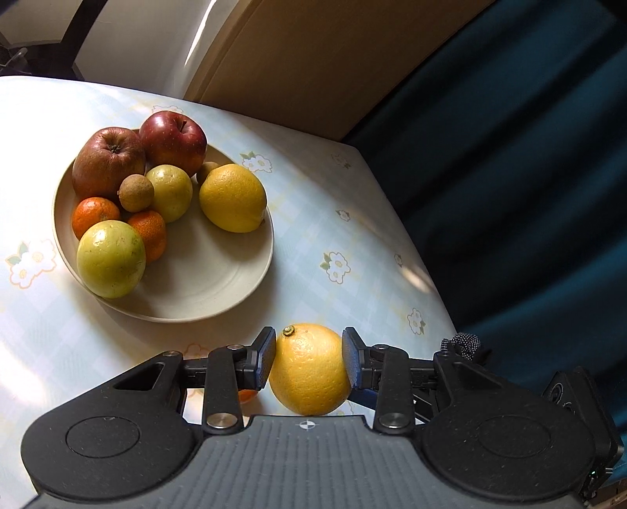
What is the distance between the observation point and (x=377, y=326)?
33.3cm

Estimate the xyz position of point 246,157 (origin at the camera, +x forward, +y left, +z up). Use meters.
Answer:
(0.348, 0.080, 0.137)

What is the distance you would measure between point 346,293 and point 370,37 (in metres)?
0.397

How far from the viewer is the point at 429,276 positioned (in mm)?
499

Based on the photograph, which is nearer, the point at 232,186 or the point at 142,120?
the point at 232,186

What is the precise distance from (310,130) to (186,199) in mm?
386

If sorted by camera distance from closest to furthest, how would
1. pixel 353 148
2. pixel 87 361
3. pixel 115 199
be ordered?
pixel 87 361
pixel 115 199
pixel 353 148

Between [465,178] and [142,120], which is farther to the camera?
[465,178]

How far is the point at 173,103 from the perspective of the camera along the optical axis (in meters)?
0.315

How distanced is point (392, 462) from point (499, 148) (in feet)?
1.808

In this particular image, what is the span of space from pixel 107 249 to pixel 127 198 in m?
0.050

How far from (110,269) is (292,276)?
18.3 cm

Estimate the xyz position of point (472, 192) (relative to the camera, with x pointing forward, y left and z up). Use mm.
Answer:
(471, -299, 135)

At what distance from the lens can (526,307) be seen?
39.2cm

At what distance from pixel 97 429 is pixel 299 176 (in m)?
0.386

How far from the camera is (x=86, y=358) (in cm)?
14.2

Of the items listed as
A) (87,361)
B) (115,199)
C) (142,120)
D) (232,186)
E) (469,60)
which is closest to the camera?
(87,361)

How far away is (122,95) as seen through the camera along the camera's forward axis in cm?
26.6

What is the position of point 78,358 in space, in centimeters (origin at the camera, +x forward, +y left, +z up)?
(13.8, 14.9, -6.0)

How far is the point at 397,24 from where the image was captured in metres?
0.336

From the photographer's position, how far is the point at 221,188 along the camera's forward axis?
22.8cm

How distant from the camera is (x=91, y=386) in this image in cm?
13.6

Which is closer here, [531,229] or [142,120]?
[142,120]
